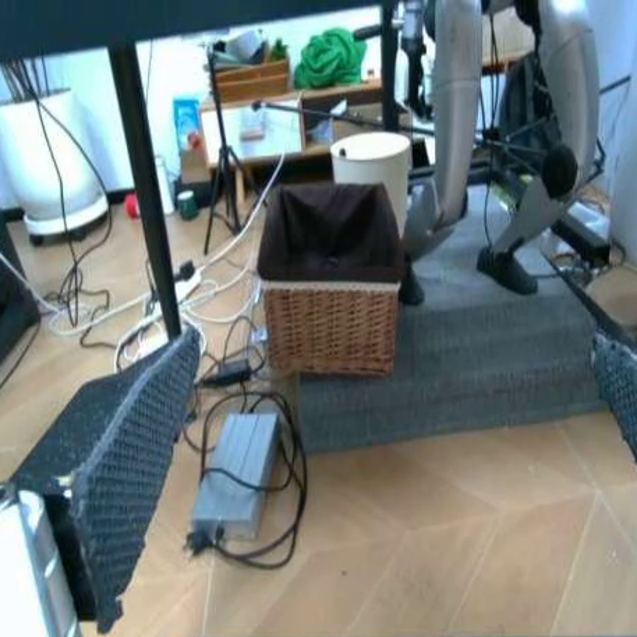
1. Please report the distance between the lens and the wicker basket at (331, 294).
Options: 99 centimeters | 214 centimeters
99 centimeters
2. Longest side of the wicker basket at (331, 294) — how long?
Options: 29 centimeters | 54 centimeters
29 centimeters
